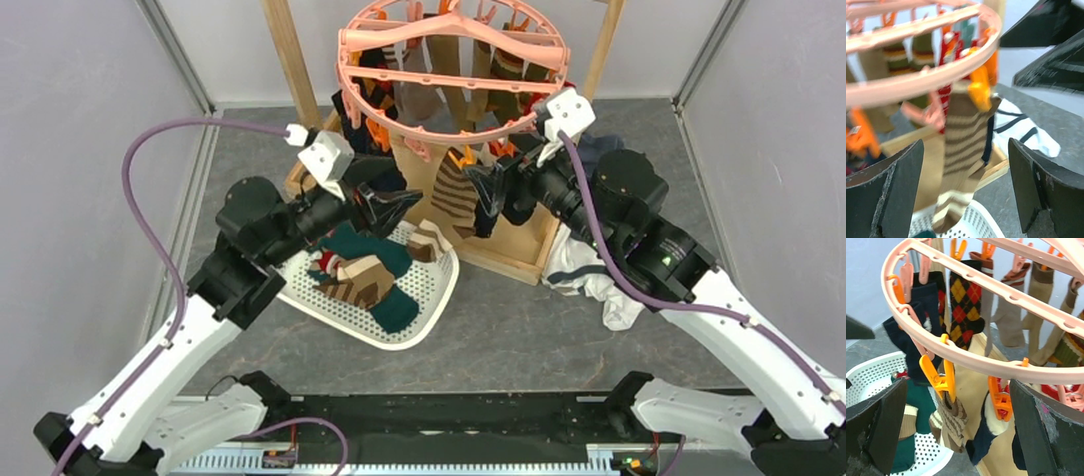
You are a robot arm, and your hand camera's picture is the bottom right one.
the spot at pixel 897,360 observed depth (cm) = 59.7
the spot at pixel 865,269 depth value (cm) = 70.5
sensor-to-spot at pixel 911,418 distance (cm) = 50.8
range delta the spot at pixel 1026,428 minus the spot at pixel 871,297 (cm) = -66.3
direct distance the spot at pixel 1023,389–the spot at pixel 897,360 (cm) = 53.6
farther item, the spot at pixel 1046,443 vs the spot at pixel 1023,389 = spot at pixel 1023,389
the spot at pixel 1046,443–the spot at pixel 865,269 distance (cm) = 82.4
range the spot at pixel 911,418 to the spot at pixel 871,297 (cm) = 54.1
